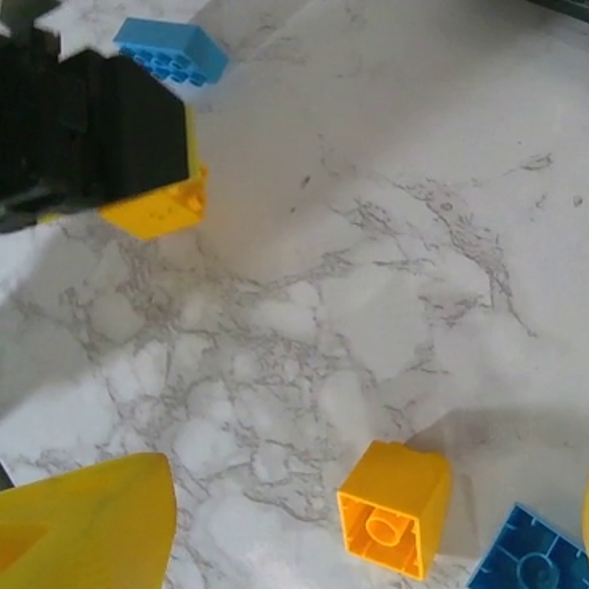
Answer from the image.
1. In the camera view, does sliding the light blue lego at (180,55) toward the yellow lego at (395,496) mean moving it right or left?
right
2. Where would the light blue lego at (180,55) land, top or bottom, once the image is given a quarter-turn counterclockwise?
bottom
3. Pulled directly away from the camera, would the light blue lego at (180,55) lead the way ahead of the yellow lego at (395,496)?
yes
